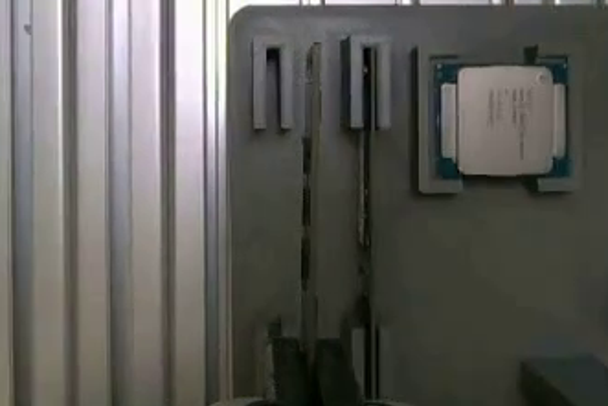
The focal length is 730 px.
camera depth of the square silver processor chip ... 11.0 in.
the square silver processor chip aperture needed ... 1.9 in.
